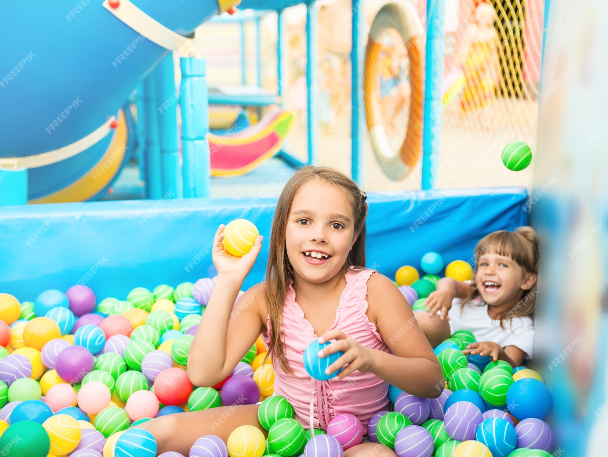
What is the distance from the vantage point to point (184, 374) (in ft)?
5.44

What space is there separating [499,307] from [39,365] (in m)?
1.42

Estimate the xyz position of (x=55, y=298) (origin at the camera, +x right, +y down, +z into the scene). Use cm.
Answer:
(-82, 23, 212)

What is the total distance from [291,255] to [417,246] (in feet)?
4.01

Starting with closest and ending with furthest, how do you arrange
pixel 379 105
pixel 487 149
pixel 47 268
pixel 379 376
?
pixel 379 376 → pixel 47 268 → pixel 379 105 → pixel 487 149

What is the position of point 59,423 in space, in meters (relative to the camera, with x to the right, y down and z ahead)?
(-0.54, 0.43, 1.43)

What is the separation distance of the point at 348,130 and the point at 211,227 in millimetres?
7976

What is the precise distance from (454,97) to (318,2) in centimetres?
215

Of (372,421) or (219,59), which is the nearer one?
(372,421)

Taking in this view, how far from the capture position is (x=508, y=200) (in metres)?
2.55

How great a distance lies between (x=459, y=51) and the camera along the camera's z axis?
499 centimetres

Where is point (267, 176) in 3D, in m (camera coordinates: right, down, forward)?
(-0.34, -0.49, 5.99)

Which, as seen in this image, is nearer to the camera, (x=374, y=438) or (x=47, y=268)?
(x=374, y=438)

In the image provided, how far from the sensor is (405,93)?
614cm

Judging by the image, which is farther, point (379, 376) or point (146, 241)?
point (146, 241)

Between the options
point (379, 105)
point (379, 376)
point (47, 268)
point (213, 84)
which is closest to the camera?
point (379, 376)

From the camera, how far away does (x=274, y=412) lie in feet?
4.74

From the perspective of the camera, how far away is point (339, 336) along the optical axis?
46.9 inches

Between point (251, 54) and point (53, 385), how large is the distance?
11.4 meters

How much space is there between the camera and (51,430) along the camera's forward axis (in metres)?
1.42

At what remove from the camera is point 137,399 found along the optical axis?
5.35 feet

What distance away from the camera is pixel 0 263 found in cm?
216

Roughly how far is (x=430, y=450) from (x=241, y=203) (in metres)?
1.20
